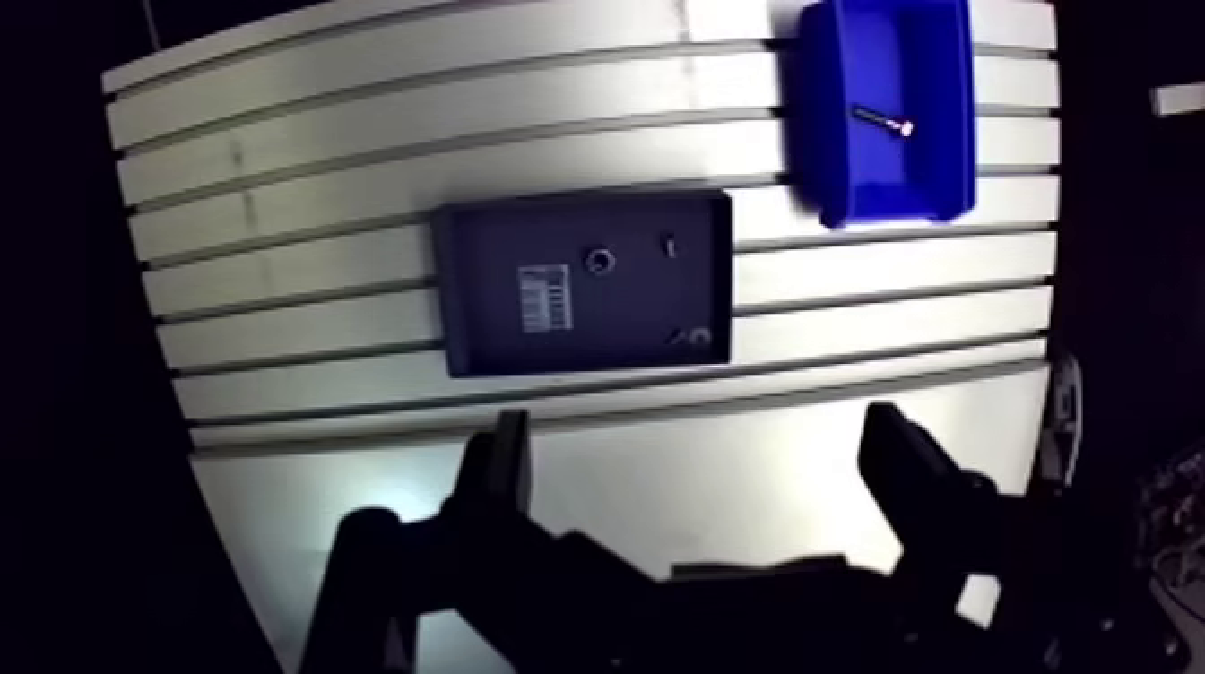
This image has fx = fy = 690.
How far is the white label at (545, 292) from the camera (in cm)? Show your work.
Actual size ≈ 4.9 cm
Endpoints: (543, 266), (548, 331)
Size in the image = sqrt((548 - 543)^2 + (331 - 266)^2) = 65 px
Distance from the camera = focal length * actual size / size in the image = 690 * 4.9 / 65 = 52.0 cm
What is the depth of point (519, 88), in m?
0.462
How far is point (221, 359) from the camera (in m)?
0.533
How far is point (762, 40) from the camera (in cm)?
45.5
